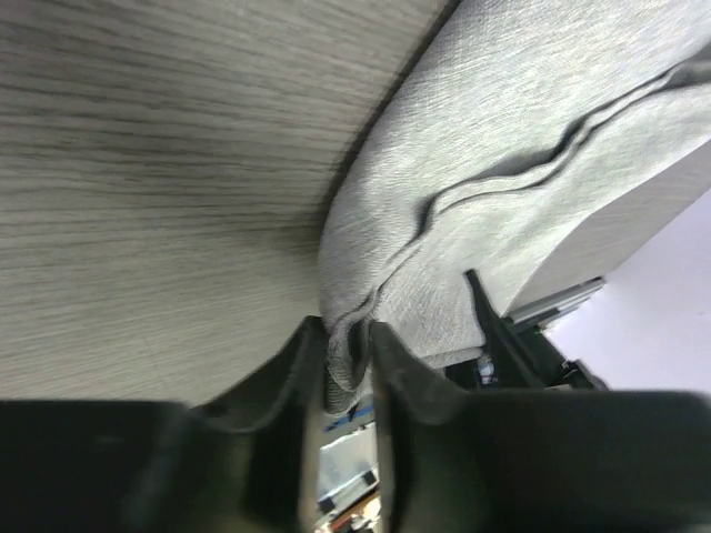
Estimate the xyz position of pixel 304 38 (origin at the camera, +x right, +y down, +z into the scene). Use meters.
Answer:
(-0.011, -0.048, 0.090)

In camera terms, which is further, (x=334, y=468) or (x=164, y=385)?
(x=334, y=468)

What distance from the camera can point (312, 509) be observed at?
0.08 metres

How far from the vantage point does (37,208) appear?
0.08 metres

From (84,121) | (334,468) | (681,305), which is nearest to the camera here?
(84,121)

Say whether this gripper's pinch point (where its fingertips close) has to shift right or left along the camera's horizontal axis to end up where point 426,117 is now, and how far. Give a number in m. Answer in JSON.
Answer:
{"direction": "right", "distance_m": 0.023}

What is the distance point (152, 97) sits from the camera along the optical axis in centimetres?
8.1

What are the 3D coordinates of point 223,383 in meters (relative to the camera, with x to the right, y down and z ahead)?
(-0.059, 0.051, 0.194)

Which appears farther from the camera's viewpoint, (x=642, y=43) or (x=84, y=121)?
(x=642, y=43)

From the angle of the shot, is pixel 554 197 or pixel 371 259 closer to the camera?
pixel 371 259

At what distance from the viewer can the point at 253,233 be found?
128 millimetres

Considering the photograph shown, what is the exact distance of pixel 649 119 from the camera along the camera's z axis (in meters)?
0.20

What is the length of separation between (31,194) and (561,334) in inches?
35.49

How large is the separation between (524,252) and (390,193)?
144mm

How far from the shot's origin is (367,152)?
0.406ft

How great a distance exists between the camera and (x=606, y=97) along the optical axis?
175mm

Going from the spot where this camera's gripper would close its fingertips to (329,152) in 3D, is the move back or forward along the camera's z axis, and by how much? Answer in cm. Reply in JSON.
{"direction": "back", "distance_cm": 3.0}

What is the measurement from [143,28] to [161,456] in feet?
0.23

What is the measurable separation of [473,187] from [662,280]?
2.351 feet

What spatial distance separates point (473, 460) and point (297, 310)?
0.495 feet

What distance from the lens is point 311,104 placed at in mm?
104

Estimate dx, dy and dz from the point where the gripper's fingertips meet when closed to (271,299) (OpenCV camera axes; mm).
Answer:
(-28, -7, 13)

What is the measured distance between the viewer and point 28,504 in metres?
0.03

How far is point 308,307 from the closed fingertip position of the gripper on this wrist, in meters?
0.04

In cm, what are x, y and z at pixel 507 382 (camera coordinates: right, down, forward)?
(7.5, 5.7, 21.7)

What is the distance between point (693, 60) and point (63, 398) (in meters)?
0.28

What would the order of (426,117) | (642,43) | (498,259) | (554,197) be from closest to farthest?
(426,117) → (642,43) → (554,197) → (498,259)
